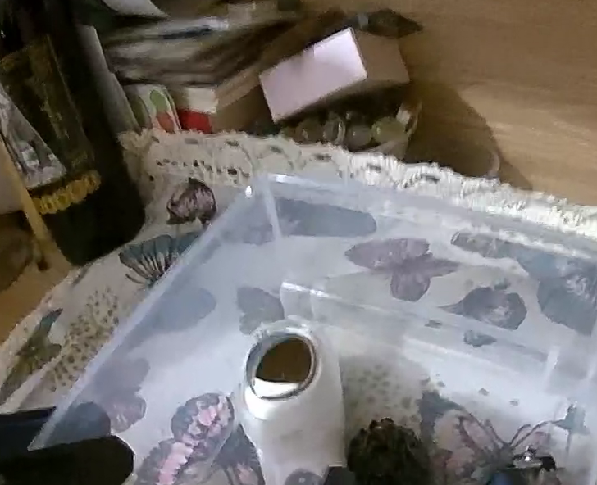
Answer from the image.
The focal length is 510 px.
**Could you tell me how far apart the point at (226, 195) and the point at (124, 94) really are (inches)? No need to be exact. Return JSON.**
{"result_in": 4}

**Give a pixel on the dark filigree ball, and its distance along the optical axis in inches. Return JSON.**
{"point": [389, 455], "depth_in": 6}

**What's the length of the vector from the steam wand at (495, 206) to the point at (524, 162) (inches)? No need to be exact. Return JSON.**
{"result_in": null}

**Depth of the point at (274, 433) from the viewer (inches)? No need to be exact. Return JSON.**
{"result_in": 7}

